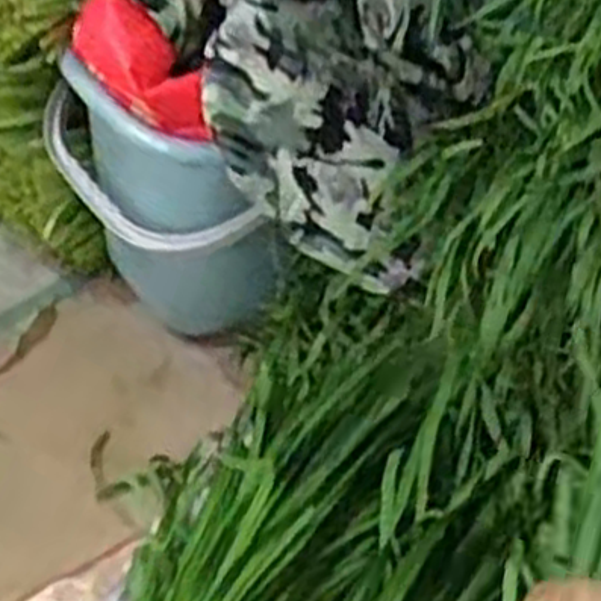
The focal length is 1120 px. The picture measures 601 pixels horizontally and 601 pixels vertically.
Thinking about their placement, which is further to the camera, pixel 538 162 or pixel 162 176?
pixel 162 176

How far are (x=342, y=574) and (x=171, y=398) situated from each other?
28.6 cm

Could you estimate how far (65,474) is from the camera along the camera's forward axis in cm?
95.7

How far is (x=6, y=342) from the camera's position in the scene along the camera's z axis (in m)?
1.063

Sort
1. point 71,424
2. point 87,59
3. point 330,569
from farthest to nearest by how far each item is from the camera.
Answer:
point 71,424
point 87,59
point 330,569

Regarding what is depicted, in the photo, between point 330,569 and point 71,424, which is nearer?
point 330,569

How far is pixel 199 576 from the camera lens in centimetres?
78.1

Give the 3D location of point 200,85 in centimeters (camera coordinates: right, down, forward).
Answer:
(-7.5, -16.2, 82.9)

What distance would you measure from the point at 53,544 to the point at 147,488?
84mm

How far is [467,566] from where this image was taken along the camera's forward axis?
0.814 metres

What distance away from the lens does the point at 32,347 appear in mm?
1060

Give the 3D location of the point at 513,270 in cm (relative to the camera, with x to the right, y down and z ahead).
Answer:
(15.9, -2.3, 83.0)

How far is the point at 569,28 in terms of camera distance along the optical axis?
84.7cm

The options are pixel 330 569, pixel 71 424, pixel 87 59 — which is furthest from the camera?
pixel 71 424

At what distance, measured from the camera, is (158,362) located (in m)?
1.046

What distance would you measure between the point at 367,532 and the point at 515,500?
110 millimetres

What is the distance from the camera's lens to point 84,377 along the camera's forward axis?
1.027 m

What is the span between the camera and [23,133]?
1042mm

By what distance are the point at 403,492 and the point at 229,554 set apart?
144mm

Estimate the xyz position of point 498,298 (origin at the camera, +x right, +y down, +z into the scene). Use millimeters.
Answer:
(147, -2, 826)

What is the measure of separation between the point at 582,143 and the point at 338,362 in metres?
0.295

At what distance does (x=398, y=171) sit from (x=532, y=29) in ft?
0.515
